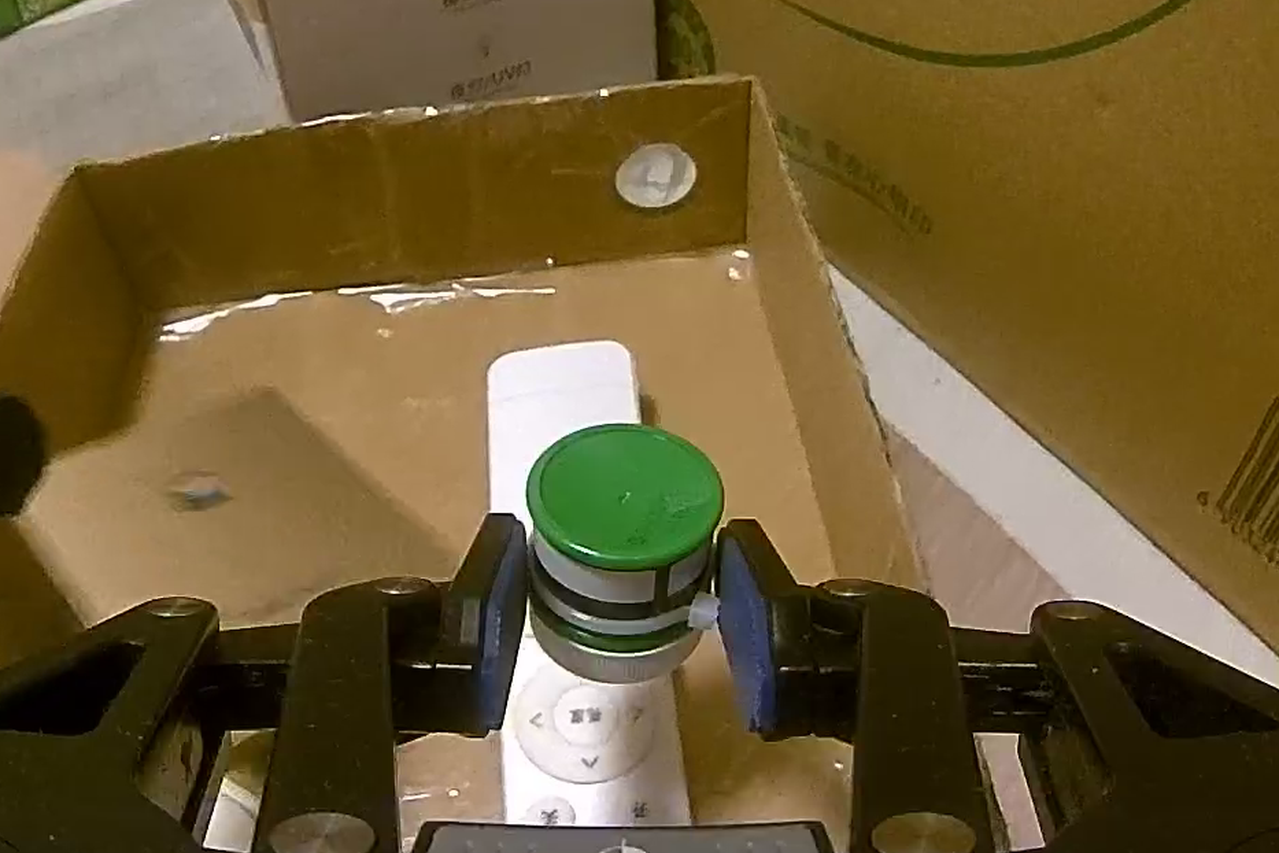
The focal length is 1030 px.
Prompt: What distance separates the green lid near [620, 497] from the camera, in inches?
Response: Estimated at 5.3 inches.

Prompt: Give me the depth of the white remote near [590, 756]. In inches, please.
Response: Around 7.7 inches.

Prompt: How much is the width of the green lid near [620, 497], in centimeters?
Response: Around 2.6 centimeters, I'd say.

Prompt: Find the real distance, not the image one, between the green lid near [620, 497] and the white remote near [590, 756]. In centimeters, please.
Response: About 9.1 centimeters, straight-line.

